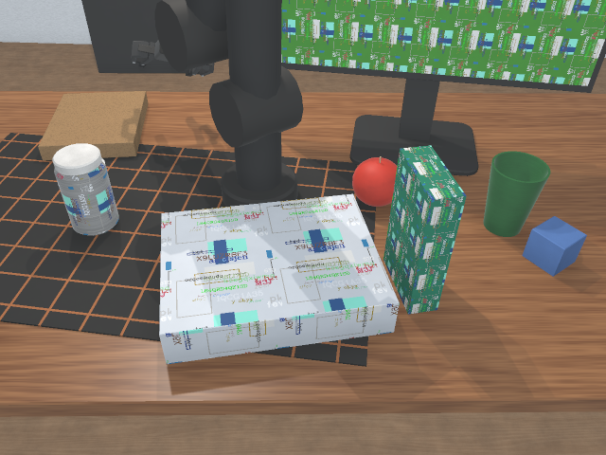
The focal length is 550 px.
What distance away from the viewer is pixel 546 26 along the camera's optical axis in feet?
2.726

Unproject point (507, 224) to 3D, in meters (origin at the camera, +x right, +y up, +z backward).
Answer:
(0.295, 0.005, -0.796)

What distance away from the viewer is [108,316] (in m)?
0.685

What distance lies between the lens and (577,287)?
0.737m

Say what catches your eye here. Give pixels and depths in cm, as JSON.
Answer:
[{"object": "block", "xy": [554, 245], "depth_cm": 73.0}, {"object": "cup", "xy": [512, 193], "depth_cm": 75.5}, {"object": "box", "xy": [270, 278], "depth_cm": 66.4}, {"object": "jar", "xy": [85, 189], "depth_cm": 74.2}]

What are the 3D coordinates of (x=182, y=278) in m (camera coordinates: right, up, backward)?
(-0.145, -0.061, -0.662)

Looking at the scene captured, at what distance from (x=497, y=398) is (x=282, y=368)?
0.791 ft

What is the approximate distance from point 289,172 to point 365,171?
4.90 inches

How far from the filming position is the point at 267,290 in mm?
648

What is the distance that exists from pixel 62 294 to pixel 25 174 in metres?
0.306

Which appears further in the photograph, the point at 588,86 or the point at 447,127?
the point at 447,127

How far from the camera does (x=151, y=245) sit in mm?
785

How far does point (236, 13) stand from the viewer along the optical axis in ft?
2.165

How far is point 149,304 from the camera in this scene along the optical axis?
0.701m

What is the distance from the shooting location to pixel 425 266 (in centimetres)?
64.5

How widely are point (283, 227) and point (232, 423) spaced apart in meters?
0.745

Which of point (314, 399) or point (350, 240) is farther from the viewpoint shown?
point (350, 240)
